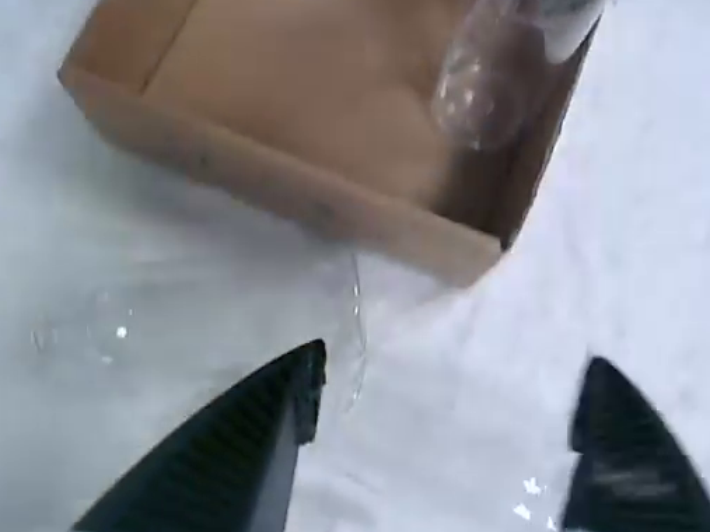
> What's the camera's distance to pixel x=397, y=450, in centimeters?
Approximately 23.3 centimeters.
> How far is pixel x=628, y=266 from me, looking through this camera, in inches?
It's about 10.0 inches away.
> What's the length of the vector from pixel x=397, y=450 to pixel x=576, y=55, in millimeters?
My estimate is 162 millimeters.
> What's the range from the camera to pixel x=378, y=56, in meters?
About 0.275 meters from the camera.
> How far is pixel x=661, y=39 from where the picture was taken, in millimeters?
Looks like 283 millimeters.
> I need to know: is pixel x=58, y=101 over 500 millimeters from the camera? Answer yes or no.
No
